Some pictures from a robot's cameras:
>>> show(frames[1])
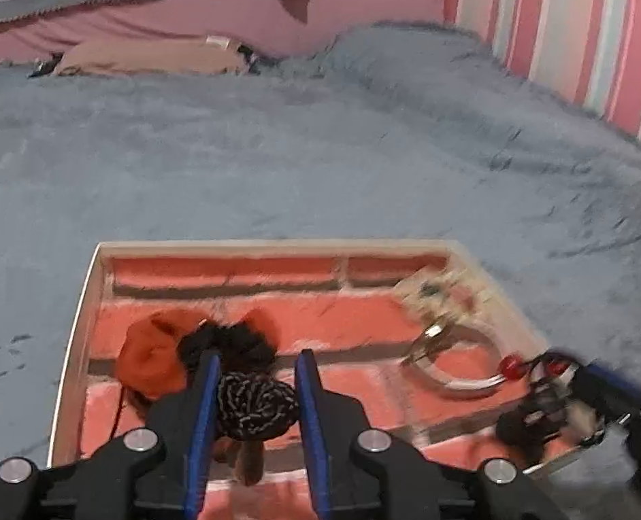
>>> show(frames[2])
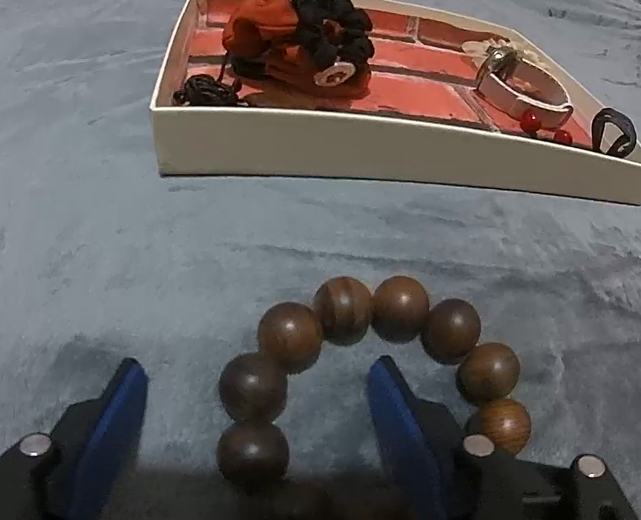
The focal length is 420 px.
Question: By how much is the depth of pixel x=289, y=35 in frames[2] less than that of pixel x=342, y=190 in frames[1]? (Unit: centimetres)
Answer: 35

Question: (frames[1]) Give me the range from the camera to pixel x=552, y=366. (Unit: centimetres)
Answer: 21

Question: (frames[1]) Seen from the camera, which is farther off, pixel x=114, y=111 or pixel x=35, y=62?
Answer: pixel x=35, y=62

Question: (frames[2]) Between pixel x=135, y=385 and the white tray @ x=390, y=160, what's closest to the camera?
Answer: pixel x=135, y=385

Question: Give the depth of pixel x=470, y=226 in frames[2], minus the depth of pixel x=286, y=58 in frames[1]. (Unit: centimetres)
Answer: -132

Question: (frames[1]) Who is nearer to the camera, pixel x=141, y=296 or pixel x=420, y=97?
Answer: pixel x=141, y=296

